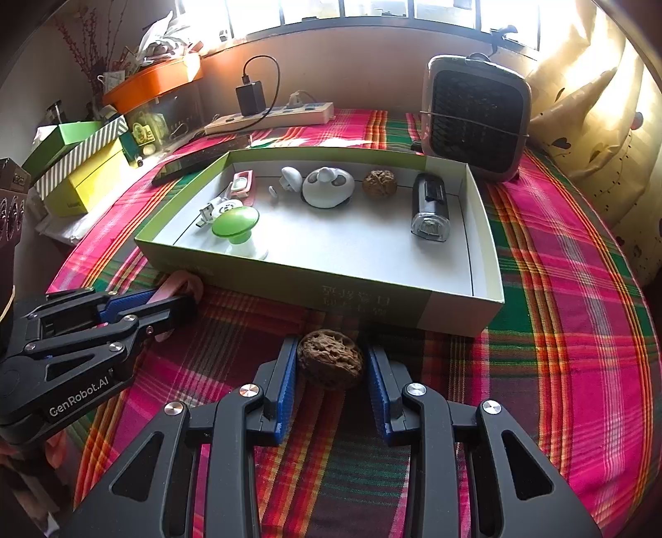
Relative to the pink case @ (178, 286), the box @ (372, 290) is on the right in the image.
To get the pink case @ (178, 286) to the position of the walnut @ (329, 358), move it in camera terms 0.094 meters right, 0.027 meters down and 0.041 meters back.
